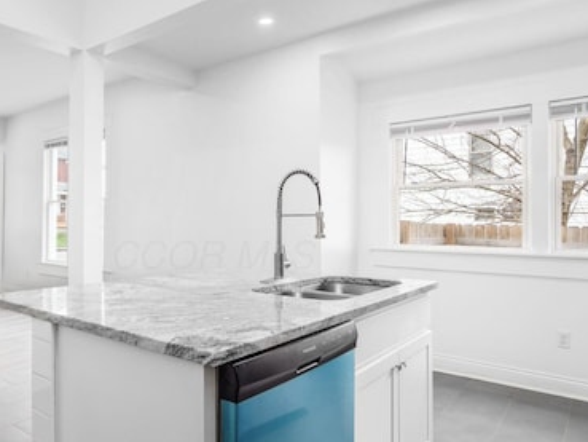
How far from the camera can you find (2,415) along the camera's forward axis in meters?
2.57

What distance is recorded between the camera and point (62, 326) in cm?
131

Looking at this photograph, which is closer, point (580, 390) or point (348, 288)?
point (348, 288)

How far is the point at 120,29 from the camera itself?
339cm

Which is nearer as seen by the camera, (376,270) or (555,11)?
(555,11)

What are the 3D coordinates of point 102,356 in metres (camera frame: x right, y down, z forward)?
(-0.52, 0.37, 1.22)

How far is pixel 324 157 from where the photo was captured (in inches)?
158

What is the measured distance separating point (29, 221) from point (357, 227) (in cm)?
498

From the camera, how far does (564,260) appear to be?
3.76 meters

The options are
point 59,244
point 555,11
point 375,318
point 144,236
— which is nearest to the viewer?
point 375,318

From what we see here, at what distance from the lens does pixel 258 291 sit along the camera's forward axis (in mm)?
1967

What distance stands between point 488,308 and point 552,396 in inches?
28.3

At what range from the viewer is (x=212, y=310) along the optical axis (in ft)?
4.80

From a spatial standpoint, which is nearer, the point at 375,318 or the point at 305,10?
the point at 375,318

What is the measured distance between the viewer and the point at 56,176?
6.51 metres

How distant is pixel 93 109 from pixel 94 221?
890 mm

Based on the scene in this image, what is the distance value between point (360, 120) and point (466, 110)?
34.2 inches

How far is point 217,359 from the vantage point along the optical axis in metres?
0.98

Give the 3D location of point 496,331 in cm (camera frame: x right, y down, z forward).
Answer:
(151, 86, 395)

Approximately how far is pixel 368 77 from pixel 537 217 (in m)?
1.79

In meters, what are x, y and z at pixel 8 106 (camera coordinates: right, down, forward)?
(-4.00, -1.62, 6.28)

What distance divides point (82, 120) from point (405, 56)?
8.48 feet

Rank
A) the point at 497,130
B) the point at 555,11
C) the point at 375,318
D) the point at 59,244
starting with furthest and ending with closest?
1. the point at 59,244
2. the point at 497,130
3. the point at 555,11
4. the point at 375,318
